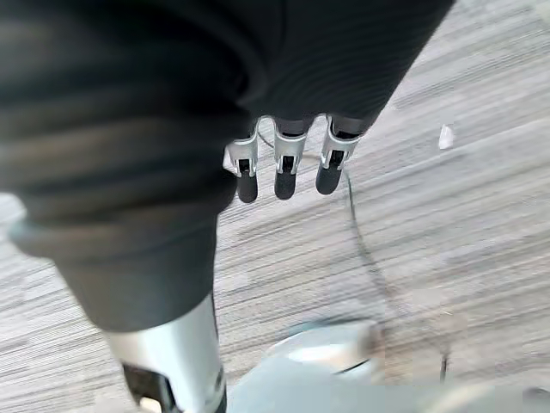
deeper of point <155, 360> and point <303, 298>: point <303, 298>
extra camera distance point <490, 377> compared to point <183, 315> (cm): 37.5
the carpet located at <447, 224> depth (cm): 51.8
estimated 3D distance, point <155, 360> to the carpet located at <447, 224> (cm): 59.6
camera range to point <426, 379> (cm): 46.6
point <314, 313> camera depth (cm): 55.3
